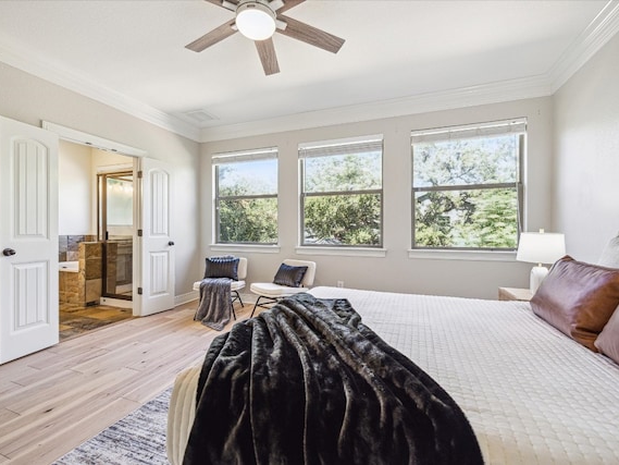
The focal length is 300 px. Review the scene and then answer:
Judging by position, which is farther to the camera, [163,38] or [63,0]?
[163,38]

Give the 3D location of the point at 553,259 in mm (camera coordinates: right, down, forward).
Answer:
(1893, 211, 2369)

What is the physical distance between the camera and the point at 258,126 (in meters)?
4.37

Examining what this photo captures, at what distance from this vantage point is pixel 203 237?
15.9ft

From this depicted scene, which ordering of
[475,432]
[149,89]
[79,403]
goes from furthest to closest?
[149,89] → [79,403] → [475,432]

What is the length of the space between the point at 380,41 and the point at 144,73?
7.62 ft

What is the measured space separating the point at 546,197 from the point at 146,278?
15.5ft

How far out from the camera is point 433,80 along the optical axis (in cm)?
318

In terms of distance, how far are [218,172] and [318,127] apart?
1.80m

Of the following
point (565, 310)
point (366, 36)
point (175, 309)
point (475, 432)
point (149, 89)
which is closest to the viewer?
point (475, 432)

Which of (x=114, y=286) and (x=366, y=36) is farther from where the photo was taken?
(x=114, y=286)

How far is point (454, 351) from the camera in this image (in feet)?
3.97

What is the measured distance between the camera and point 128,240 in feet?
15.6

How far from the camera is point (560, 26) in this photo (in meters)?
2.35

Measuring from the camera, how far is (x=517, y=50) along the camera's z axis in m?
2.67

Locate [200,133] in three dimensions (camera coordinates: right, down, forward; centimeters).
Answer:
(-172, -157, 478)

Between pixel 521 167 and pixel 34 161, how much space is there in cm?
484

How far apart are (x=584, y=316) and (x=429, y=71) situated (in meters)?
2.60

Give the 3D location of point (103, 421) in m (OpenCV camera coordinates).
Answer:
(-1.21, 1.12, 1.77)

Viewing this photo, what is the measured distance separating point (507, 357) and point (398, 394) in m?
0.58

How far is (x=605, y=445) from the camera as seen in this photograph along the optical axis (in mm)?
681

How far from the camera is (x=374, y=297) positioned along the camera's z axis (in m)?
2.10
